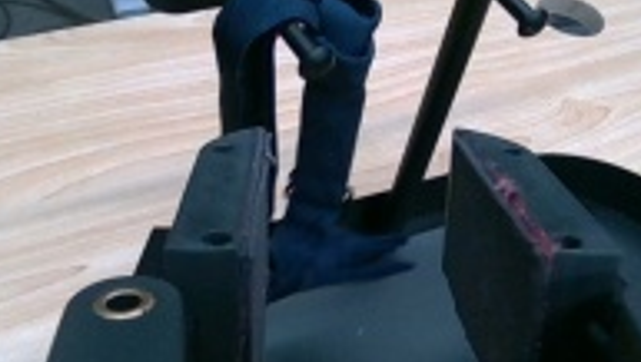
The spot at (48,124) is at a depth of 39 cm.
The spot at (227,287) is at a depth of 7 cm.
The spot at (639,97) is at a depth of 47 cm.
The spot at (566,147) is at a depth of 43 cm.
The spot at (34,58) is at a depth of 42 cm.
